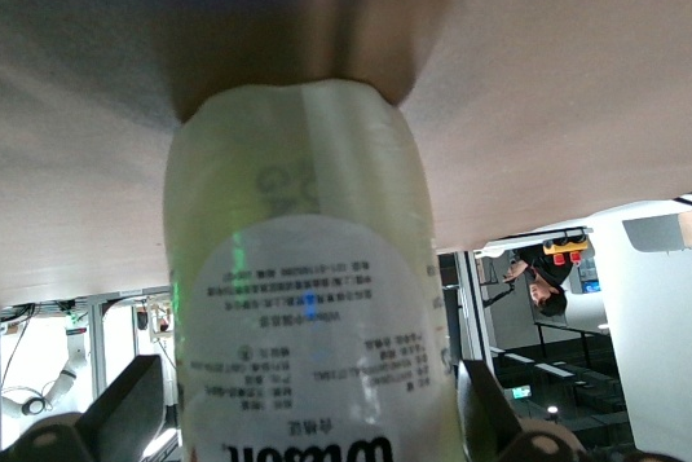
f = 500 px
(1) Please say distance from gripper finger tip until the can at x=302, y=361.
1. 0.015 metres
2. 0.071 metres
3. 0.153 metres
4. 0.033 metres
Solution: 2
